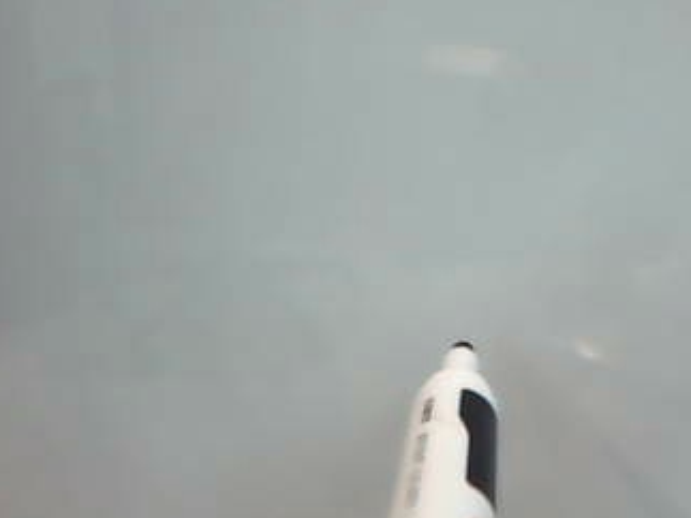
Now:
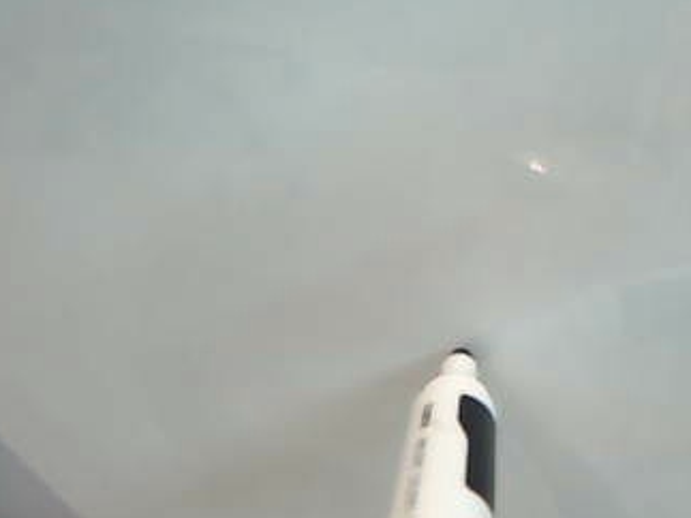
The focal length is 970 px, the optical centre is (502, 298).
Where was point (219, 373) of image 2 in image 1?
out of view
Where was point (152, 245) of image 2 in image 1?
[229, 438]
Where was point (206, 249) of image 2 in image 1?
[272, 437]
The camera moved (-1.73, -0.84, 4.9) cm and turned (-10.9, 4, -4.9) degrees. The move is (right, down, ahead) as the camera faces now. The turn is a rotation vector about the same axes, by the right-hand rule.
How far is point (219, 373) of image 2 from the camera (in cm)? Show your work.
Match in image 1: out of view, so can't triangulate
Depth by eye ≈ 25.5 cm
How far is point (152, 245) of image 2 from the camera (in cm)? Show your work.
Match in image 1: (229, 438)
Lens distortion: small
Without the rotation = (229, 438) rotated by (10.9, -4, 4.9) degrees = (153, 227)
Shift in y = 227 − 245 = -18 px
Pixels from centre = 227 − 298 = -71 px
Depth = (focal length × move down − pixels from centre × move ahead) ÷ shift = (970 × (-0.84) − (-71) × 4.9) ÷ (-18) = (-814.8 − (-347.9)) ÷ (-18) = -466.9 ÷ (-18) = 25.9 cm
